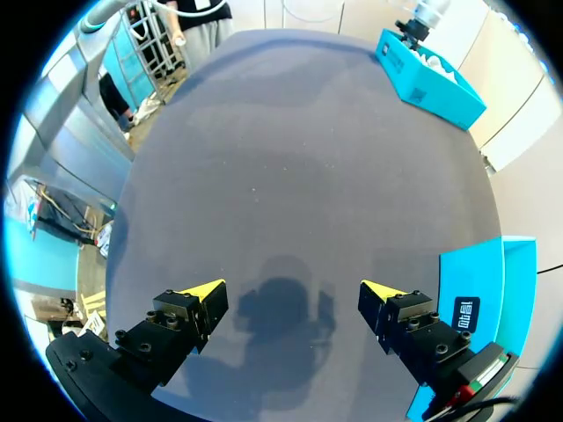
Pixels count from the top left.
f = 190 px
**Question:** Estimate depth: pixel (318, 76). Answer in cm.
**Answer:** About 38.2 centimeters.

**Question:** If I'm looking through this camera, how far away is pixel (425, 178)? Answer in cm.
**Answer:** About 29.8 centimeters.

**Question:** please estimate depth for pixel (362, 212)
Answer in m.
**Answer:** About 0.272 meters.

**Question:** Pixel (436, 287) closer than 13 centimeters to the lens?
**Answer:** Nope.

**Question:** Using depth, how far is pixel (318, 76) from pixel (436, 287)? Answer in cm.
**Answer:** About 54.8 centimeters.

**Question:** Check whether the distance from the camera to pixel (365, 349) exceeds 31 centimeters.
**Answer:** Nope.

